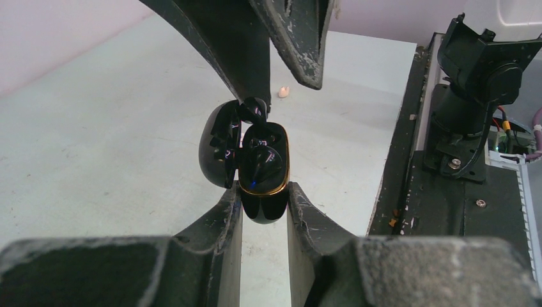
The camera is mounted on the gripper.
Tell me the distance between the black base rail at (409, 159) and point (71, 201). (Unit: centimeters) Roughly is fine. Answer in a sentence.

Taking depth into account, the black base rail at (409, 159) and point (71, 201) are 46 centimeters apart.

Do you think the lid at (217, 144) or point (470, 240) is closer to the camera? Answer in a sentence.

Between the lid at (217, 144) and point (470, 240), the lens is nearest to point (470, 240).

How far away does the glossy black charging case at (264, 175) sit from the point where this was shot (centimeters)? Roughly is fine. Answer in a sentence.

In this image, the depth of the glossy black charging case at (264, 175) is roughly 12 centimeters.

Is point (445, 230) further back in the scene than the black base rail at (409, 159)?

no

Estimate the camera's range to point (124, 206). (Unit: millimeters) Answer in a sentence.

Relative to the camera, point (124, 206) sits at a depth of 346 millimeters.

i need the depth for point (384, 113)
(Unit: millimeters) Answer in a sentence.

Seen from the camera, point (384, 113) lies at a depth of 436 millimeters.

